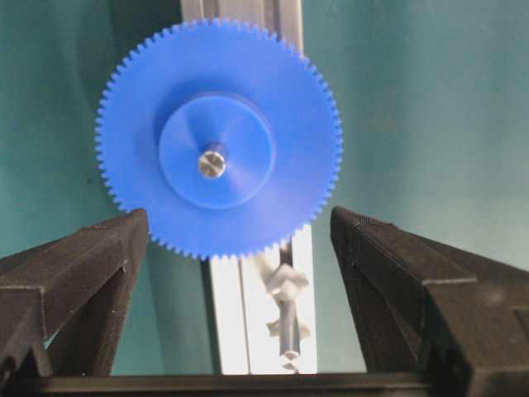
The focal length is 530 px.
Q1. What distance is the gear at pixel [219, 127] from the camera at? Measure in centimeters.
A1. 24.0cm

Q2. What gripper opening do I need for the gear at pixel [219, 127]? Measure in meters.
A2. 0.118m

